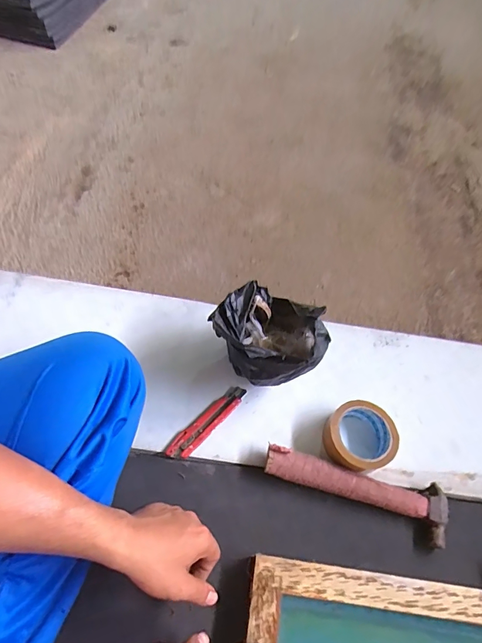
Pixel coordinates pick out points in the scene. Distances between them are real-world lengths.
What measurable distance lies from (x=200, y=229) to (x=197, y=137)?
0.319 metres

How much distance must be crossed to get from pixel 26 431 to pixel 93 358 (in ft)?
0.335

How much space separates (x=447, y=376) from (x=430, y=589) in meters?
0.328

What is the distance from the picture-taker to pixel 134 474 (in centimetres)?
53.6

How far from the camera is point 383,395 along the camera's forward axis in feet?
2.082

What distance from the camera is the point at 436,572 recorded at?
0.483m

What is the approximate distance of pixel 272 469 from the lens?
1.746ft

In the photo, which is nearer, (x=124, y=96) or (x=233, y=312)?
(x=233, y=312)

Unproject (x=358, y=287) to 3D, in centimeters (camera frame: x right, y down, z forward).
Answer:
(23.3, -6.7, 75.0)

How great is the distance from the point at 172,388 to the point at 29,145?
705 mm

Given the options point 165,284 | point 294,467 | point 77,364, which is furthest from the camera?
point 165,284

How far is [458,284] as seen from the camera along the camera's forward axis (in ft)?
2.524

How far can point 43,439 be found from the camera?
1.307ft

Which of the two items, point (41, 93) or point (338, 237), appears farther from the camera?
point (41, 93)

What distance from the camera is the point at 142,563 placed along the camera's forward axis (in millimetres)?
377

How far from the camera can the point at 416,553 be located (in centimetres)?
50.2

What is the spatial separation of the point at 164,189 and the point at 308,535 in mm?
720

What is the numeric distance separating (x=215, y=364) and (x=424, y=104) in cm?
97.6

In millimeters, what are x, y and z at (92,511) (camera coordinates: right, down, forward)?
(-146, 188, 375)

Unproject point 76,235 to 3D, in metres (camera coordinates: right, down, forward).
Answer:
(-0.325, -0.170, 0.748)

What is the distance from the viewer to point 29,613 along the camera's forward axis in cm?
39.1

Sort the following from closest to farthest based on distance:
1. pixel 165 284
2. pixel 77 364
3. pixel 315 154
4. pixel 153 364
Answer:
1. pixel 77 364
2. pixel 153 364
3. pixel 165 284
4. pixel 315 154

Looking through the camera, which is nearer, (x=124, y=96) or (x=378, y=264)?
(x=378, y=264)
